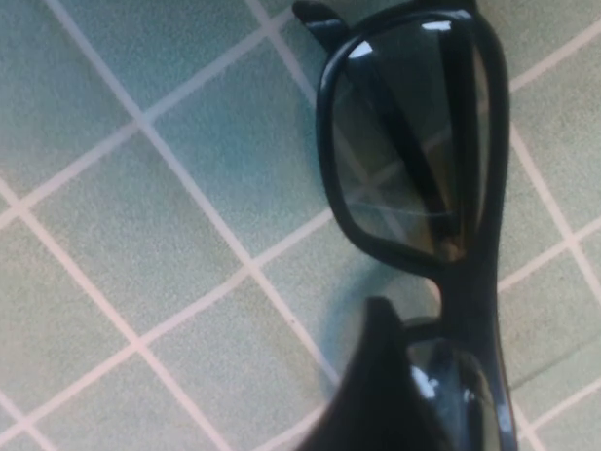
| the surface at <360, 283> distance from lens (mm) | 180 |
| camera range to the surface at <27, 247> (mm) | 166 |
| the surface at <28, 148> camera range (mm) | 160 |
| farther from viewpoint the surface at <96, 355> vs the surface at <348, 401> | surface at <96, 355> |
